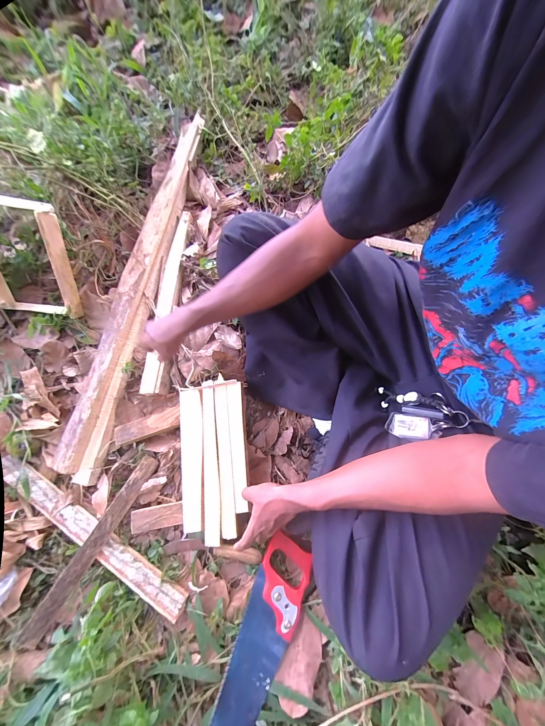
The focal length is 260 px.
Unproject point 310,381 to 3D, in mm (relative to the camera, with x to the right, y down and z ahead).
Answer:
(70, 33, 469)

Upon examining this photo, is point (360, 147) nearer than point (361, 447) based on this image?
Yes

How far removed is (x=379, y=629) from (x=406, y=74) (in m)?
0.515

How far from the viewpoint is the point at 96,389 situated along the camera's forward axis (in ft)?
1.773

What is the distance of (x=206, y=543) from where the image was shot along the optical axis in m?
0.469

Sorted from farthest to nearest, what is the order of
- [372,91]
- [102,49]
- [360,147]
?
[102,49], [372,91], [360,147]

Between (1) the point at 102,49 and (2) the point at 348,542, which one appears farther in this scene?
(1) the point at 102,49

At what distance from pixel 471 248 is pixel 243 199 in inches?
23.46

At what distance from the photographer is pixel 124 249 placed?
0.666 m

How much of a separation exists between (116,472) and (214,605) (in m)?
0.316

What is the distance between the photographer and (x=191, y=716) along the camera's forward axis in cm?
41.2

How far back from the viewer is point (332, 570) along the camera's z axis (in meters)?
0.351

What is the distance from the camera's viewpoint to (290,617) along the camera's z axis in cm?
44.2

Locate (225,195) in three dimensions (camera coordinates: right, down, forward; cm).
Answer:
(-12.6, -45.4, 69.9)

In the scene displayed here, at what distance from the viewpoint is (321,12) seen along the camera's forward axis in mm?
817

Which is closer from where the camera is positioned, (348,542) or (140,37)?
(348,542)

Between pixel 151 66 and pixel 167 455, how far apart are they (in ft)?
3.934

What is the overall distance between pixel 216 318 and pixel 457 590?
18.42 inches

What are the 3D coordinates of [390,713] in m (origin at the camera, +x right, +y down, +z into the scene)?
(0.168, 0.501, 0.370)

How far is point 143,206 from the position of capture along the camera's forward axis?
2.302 feet

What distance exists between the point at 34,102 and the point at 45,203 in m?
0.537

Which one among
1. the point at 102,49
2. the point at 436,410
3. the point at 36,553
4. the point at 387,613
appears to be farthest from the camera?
the point at 102,49

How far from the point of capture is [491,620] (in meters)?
0.383
